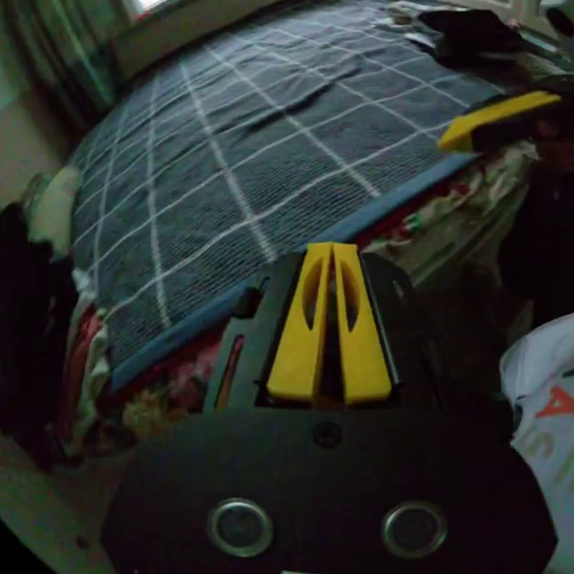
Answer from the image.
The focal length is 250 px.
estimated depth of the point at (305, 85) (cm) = 69.0
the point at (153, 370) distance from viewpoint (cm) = 45.5
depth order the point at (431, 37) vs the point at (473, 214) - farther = point at (431, 37)
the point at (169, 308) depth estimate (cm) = 48.6
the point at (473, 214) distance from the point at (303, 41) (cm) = 133.7
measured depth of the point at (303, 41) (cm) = 91.4
